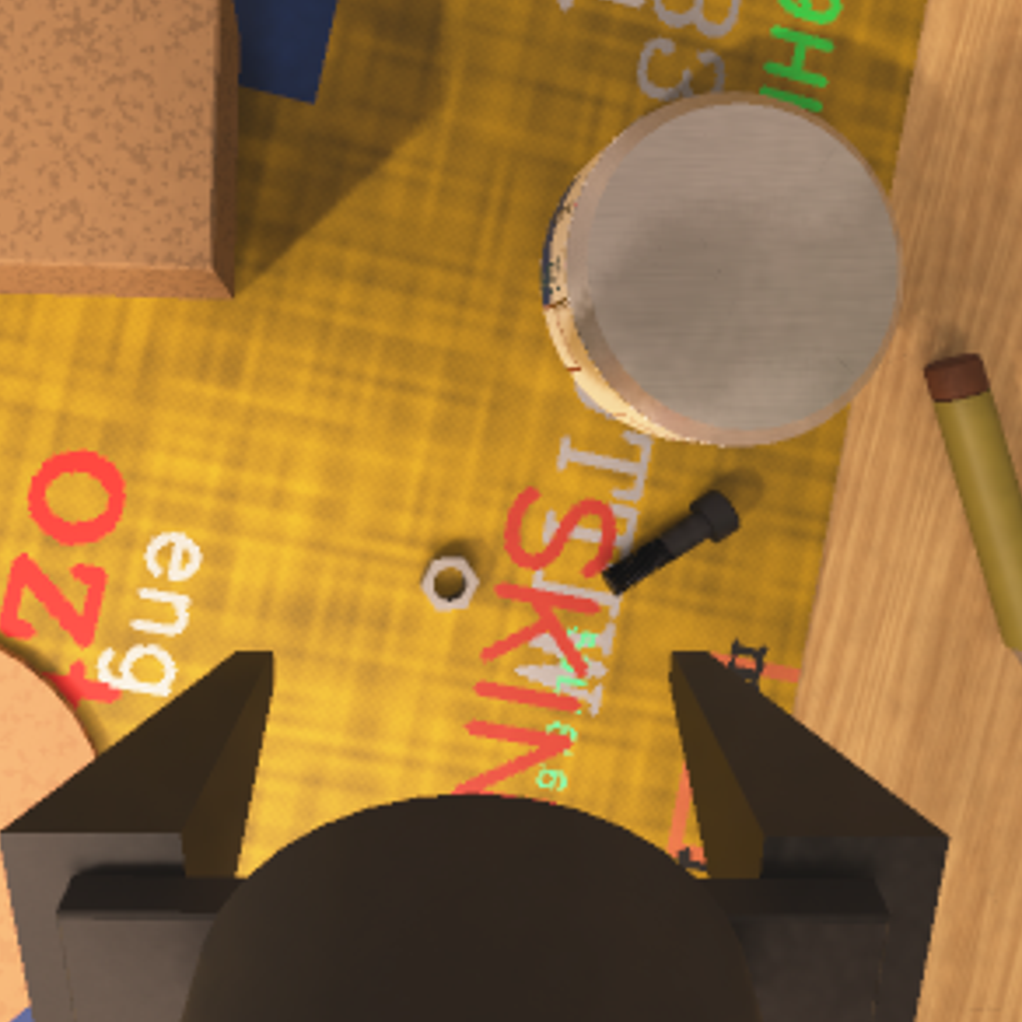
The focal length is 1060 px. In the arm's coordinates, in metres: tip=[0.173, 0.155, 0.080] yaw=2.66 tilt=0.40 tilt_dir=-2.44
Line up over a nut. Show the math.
Nut: at (449, 600)
Spot straight below the gripper: (411, 568)
Offset right in the image ≈ 0.008 m
Offset up in the image ≈ -0.007 m
Image right, in the arm's axes = (cos(yaw), sin(yaw)) = (cos(2.66), sin(2.66)) = (-0.886, 0.463)
Image up, in the arm's axes = (-sin(yaw), cos(yaw)) = (-0.463, -0.886)
Move = offset right × image right + offset up × image up = 0.008 × (-0.886, 0.463) + (-0.007) × (-0.463, -0.886) = (-0.004, 0.010) m
Target = tip + move = (0.173, 0.155) + (-0.004, 0.010) = (0.169, 0.165) m
Length of the move = √((-0.004)² + 0.010²) = 0.011 m
Lined up already (within 0.02 m)? 0.011 < 0.02, so yes
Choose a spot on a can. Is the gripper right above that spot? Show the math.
Can: at (722, 271)
Spot straight below the gripper: (411, 568)
Offset right in the image ≈ 0.069 m
Offset up in the image ≈ 0.073 m
Image right, in the arm's axes = (cos(yaw), sin(yaw)) = (cos(2.66), sin(2.66)) = (-0.886, 0.463)
Image up, in the arm's axes = (-sin(yaw), cos(yaw)) = (-0.463, -0.886)
Move = offset right × image right + offset up × image up = 0.069 × (-0.886, 0.463) + 0.073 × (-0.463, -0.886) = (-0.095, -0.033) m
Target = tip + move = (0.173, 0.155) + (-0.095, -0.033) = (0.078, 0.122) m
Length of the move = √((-0.095)² + (-0.033)²) = 0.101 m
Lined up (within 0.02 m)? 0.101 ≥ 0.02, so no
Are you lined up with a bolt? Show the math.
Bolt: at (677, 540)
Spot straight below the gripper: (411, 568)
Offset right in the image ≈ 0.067 m
Offset up in the image ≈ 0.007 m
Image right, in the arm's axes = (cos(yaw), sin(yaw)) = (cos(2.66), sin(2.66)) = (-0.886, 0.463)
Image up, in the arm's axes = (-sin(yaw), cos(yaw)) = (-0.463, -0.886)
Move = offset right × image right + offset up × image up = 0.067 × (-0.886, 0.463) + 0.007 × (-0.463, -0.886) = (-0.063, 0.025) m
Target = tip + move = (0.173, 0.155) + (-0.063, 0.025) = (0.110, 0.180) m
Length of the move = √((-0.063)² + 0.025²) = 0.068 m
Lined up (within 0.02 m)? 0.068 ≥ 0.02, so no
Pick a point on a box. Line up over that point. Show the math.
Box: at (68, 106)
Spot straight below the gripper: (411, 568)
Offset right in the image ≈ -0.072 m
Offset up in the image ≈ 0.099 m
Image right, in the arm's axes = (cos(yaw), sin(yaw)) = (cos(2.66), sin(2.66)) = (-0.886, 0.463)
Image up, in the arm's axes = (-sin(yaw), cos(yaw)) = (-0.463, -0.886)
Move = offset right × image right + offset up × image up = -0.072 × (-0.886, 0.463) + 0.099 × (-0.463, -0.886) = (0.018, -0.121) m
Target = tip + move = (0.173, 0.155) + (0.018, -0.121) = (0.191, 0.034) m
Length of the move = √(0.018² + (-0.121)²) = 0.122 m
Lined up already (within 0.02 m)? 0.122 ≥ 0.02, so no
